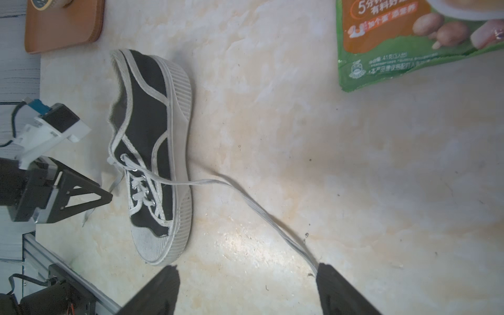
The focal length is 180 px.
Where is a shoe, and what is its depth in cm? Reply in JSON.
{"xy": [149, 118], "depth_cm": 18.9}
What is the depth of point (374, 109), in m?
0.148
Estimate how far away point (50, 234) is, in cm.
44.8
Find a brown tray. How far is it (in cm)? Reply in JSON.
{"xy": [56, 29], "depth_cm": 39.0}
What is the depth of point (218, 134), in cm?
21.9
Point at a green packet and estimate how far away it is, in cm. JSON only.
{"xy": [396, 36], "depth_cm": 13.2}
